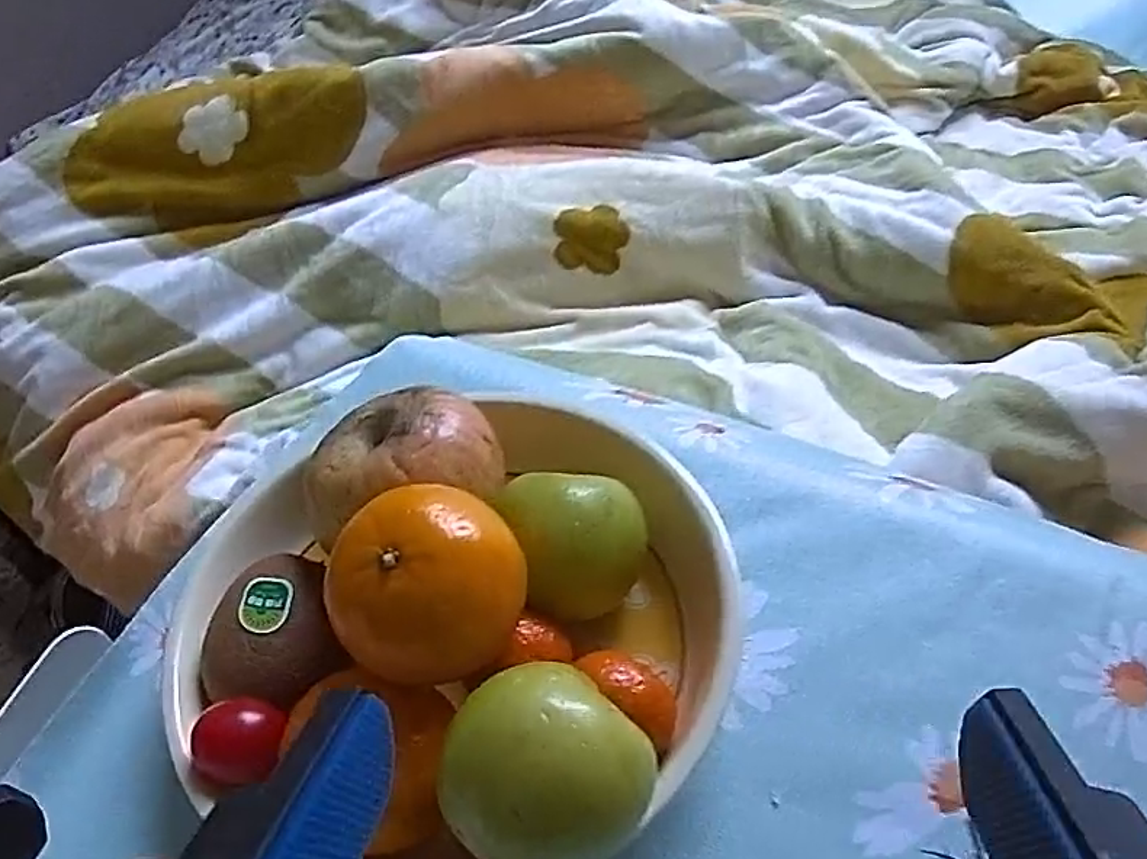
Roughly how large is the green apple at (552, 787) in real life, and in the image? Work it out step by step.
Physical size: about 5.3 cm
Edges: (465, 700), (614, 849)
Size in pixels = sqrt((614 - 465)^2 + (849 - 700)^2) = 211 px
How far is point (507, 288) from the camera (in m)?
0.724
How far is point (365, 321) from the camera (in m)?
0.722
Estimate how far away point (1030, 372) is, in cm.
53.6
